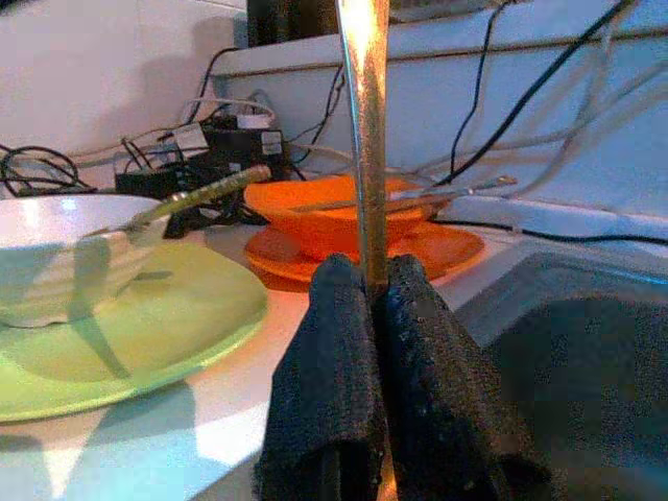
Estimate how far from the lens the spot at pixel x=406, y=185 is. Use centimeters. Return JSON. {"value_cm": 44}
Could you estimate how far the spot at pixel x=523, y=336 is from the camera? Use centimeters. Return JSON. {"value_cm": 29}
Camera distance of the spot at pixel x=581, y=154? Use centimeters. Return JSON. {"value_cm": 41}
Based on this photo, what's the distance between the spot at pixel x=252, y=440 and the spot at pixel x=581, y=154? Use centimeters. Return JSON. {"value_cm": 40}
